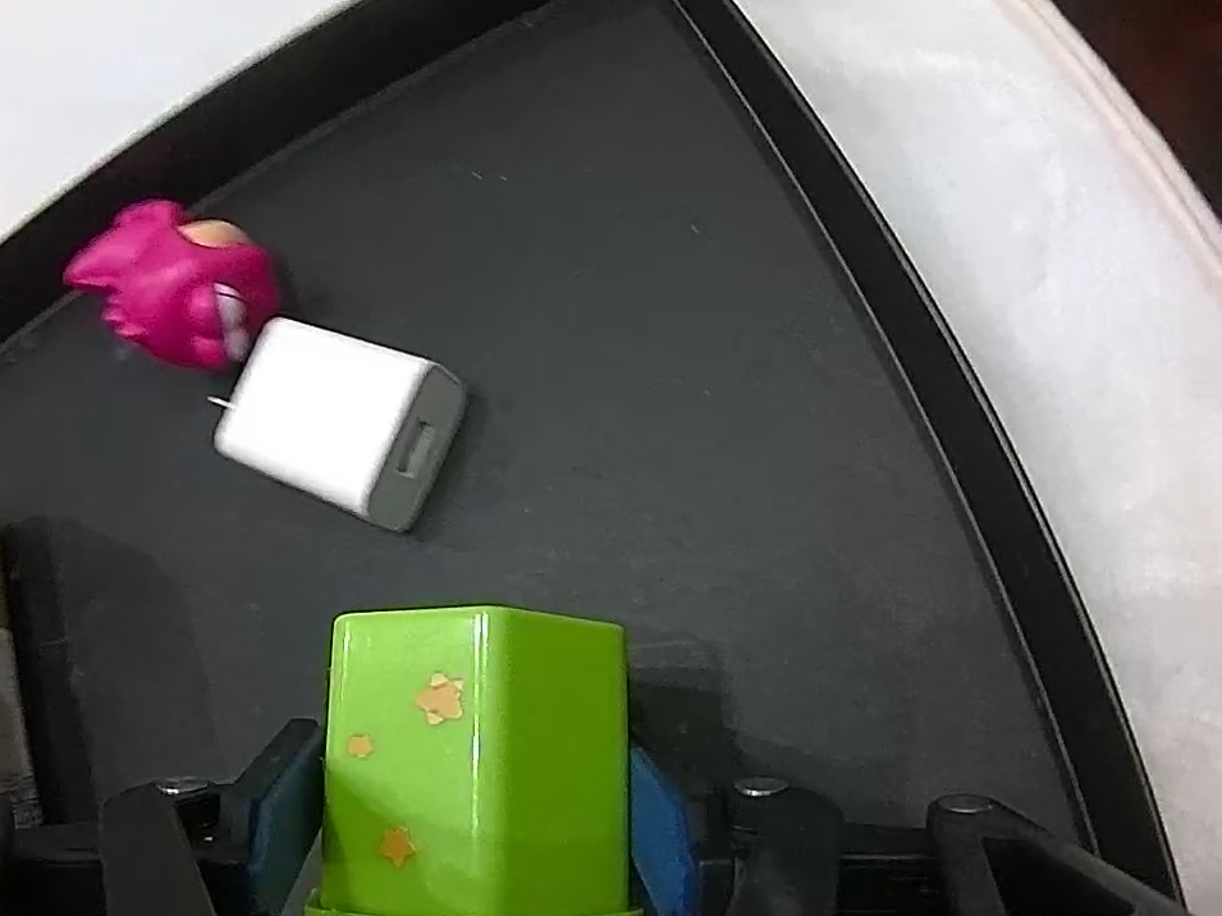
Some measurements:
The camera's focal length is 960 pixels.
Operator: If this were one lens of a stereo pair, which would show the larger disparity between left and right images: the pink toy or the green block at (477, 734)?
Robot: the green block
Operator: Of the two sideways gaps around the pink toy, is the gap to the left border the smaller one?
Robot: yes
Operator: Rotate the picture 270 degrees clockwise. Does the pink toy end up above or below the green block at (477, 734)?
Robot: below
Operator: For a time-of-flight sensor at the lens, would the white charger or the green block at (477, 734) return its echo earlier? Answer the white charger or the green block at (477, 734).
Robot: the green block
